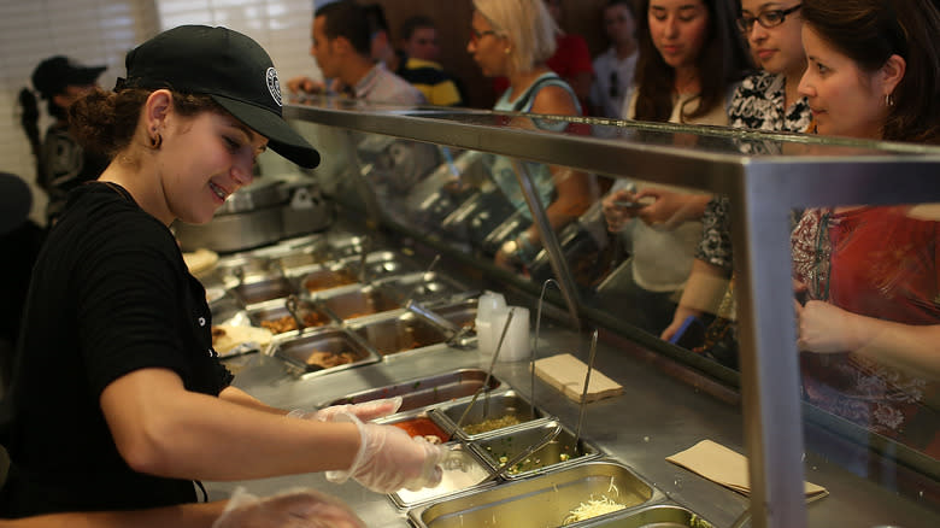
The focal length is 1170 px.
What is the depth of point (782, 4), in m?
2.10
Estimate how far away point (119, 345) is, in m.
1.27
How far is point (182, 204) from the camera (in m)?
1.48
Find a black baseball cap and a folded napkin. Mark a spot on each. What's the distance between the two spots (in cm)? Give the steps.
Black baseball cap: pixel (221, 81), depth ~ 144.0 cm
Folded napkin: pixel (727, 468), depth ~ 168.9 cm
Offset in the image plane ~ 85.1 cm
Depth offset = 168.9 - 144.0 = 24.9 cm
Distance = sqrt(offset in the image plane**2 + depth offset**2) = sqrt(85.1**2 + 24.9**2) = 88.7 cm
